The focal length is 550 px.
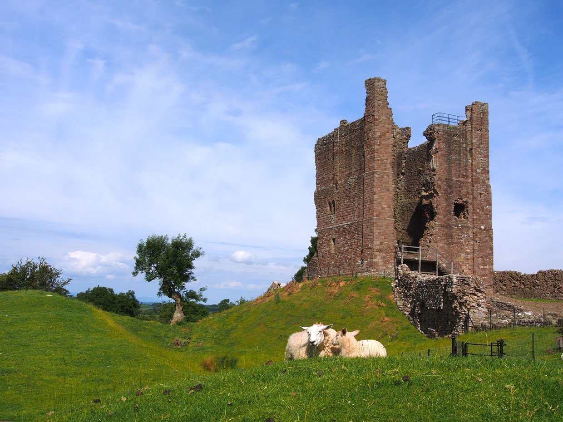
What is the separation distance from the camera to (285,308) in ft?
124

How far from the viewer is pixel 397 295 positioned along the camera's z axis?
3306cm

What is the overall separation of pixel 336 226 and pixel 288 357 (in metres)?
28.3

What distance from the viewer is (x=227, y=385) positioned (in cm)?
1179

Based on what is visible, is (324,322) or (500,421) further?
(324,322)

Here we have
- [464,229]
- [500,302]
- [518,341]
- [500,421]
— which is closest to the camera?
[500,421]

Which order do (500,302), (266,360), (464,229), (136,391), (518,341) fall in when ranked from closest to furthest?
(136,391) → (518,341) → (266,360) → (500,302) → (464,229)

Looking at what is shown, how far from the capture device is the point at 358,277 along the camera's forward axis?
126ft

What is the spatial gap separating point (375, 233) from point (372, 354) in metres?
24.2

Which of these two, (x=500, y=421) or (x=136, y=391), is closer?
(x=500, y=421)

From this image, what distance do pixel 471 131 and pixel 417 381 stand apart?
33.4 meters

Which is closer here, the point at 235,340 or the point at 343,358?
the point at 343,358

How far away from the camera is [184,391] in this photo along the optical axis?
1186 centimetres

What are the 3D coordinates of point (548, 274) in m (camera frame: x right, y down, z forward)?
(18.72, 4.48, 38.53)

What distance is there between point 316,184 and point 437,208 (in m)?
12.0

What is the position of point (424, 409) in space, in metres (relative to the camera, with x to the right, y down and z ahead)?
(2.35, 3.26, 9.02)

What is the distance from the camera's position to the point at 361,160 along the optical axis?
4106cm

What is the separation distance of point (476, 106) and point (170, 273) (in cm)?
3036

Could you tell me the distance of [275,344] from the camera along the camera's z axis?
103 feet

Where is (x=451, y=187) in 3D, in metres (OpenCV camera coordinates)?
(12.06, -1.69, 38.84)

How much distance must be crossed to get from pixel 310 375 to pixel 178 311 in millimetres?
42820

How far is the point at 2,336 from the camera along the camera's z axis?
79.6 feet

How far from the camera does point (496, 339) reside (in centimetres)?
2130
